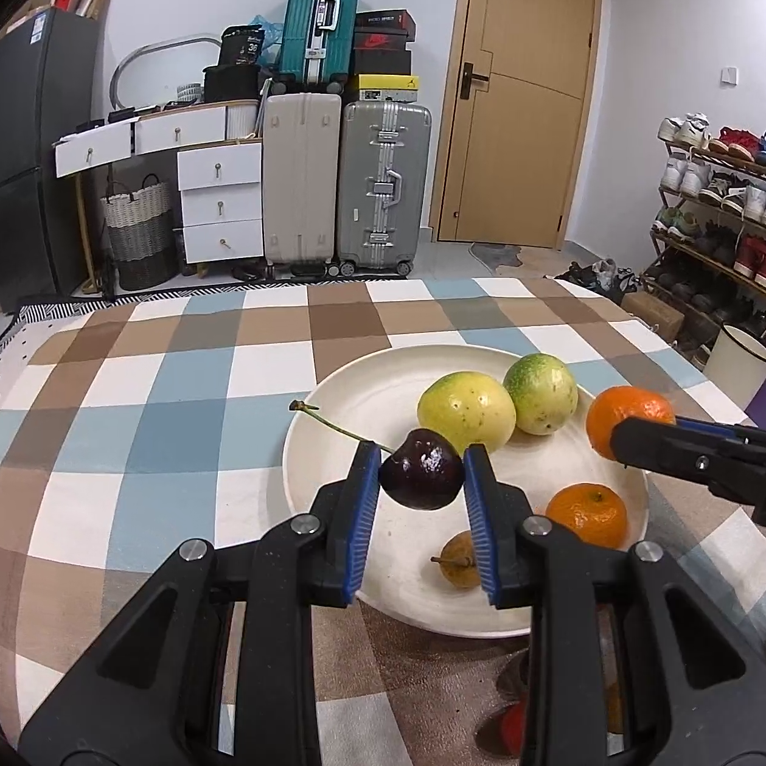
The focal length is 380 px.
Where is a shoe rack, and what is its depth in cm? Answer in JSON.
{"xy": [730, 219], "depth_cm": 119.1}
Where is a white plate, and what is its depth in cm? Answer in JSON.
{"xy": [359, 401], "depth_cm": 26.3}
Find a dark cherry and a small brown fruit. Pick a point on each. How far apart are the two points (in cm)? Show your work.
Dark cherry: pixel (423, 470), depth ≈ 12.3 cm
Small brown fruit: pixel (457, 563), depth ≈ 15.6 cm
Offset in the image plane ≈ 6.0 cm
Depth offset = 15.6 − 12.3 = 3.3 cm
Straight-line distance = √(offset in the image plane² + depth offset²) = √(6.0² + 3.3²) = 6.8 cm
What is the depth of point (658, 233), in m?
1.511
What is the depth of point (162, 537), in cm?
16.0
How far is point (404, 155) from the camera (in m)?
1.434
